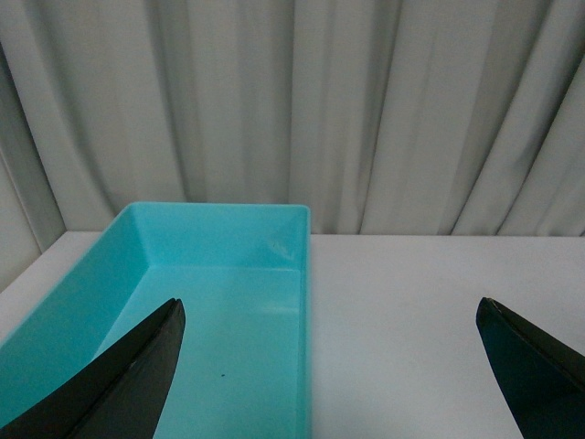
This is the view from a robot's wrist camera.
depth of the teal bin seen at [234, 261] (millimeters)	525
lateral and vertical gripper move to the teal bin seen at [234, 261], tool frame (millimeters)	left 91, then down 238
